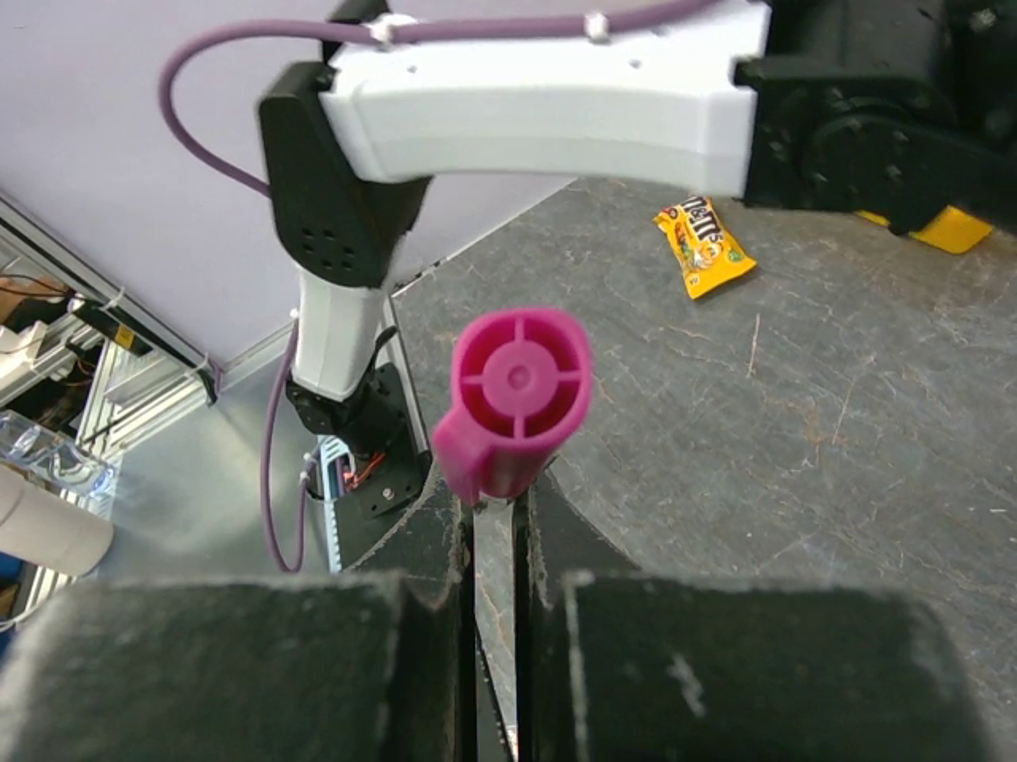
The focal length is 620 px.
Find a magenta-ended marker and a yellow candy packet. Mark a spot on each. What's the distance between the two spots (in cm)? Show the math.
Magenta-ended marker: pixel (520, 361), depth ≈ 7.7 cm
Yellow candy packet: pixel (711, 257), depth ≈ 59.0 cm
Gap across the image ≈ 22.6 cm
Depth gap = 59.0 - 7.7 = 51.3 cm
Total distance = √(gap across the image² + depth gap²) = √(22.6² + 51.3²) = 56.1 cm
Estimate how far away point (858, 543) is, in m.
0.406
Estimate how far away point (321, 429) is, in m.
0.594
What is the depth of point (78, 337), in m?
1.229
